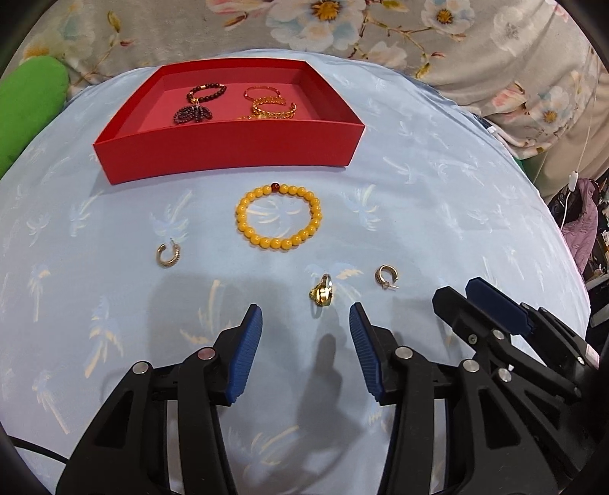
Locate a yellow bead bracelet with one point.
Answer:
[279,217]

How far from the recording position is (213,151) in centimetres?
17.1

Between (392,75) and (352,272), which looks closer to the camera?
(352,272)

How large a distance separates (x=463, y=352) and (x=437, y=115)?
504mm

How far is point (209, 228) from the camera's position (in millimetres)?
161

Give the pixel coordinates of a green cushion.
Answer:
[27,106]

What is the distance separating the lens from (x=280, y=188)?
186mm

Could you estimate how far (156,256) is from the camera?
0.142 meters

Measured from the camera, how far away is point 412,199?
221 millimetres

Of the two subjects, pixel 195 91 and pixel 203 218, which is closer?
pixel 203 218

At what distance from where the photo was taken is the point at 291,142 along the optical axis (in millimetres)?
184

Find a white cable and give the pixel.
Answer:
[571,176]

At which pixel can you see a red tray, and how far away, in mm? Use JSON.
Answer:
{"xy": [228, 149], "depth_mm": 173}

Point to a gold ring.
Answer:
[322,293]

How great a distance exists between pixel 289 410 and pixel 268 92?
1.251ft

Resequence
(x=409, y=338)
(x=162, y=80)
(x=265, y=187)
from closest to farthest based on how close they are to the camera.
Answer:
1. (x=409, y=338)
2. (x=265, y=187)
3. (x=162, y=80)

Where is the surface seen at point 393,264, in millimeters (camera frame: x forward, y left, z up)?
(175, -70, -14)

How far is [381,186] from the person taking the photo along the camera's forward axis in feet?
0.724

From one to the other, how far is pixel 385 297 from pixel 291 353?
7.8cm

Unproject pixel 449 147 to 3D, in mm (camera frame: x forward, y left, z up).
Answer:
(336, -261, 180)

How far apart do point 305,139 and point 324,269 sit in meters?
0.109

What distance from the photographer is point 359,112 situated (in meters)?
0.310
